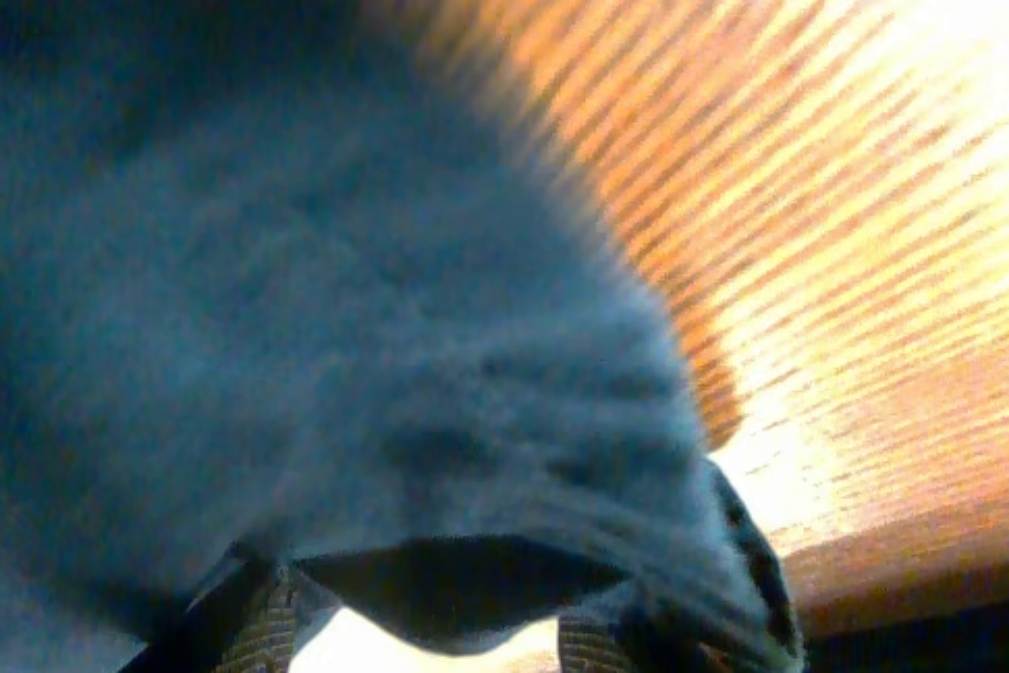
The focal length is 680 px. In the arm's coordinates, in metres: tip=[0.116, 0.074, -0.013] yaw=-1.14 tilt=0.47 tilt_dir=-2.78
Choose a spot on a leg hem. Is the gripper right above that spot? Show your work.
Leg hem: at (513, 559)
Going straight down, the gripper lands at: (422, 579)
Gap right in the image ≈ 0.012 m
Gap up in the image ≈ 0.007 m
Image right, in the arm's axes = (cos(yaw), sin(yaw)) = (cos(-1.14), sin(-1.14)) = (0.418, -0.909)
Image up, in the arm's axes = (-sin(yaw), cos(yaw)) = (0.909, 0.418)
Move = gap right * image right + gap up * image up = 0.012 * (0.418, -0.909) + 0.007 * (0.909, 0.418) = (0.011, -0.008) m
Target = tip + move = (0.116, 0.074) + (0.011, -0.008) = (0.127, 0.066) m
Length of the move = sqrt(0.011^2 + (-0.008)^2) = 0.014 m
Lined up (within 0.02 m)? 0.014 < 0.02, so yes
